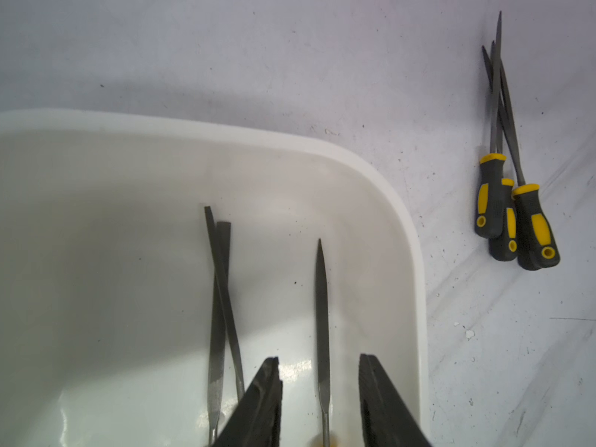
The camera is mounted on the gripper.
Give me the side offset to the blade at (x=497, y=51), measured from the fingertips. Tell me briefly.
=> 158 mm right or so.
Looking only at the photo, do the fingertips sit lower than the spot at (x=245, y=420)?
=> No.
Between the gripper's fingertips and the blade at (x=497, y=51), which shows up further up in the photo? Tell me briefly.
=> In the photo, the blade at (x=497, y=51) appears further up.
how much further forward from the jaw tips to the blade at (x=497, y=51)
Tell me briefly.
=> Looks like 193 mm.
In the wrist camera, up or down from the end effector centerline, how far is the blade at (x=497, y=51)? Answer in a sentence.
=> Jog 115 mm up.
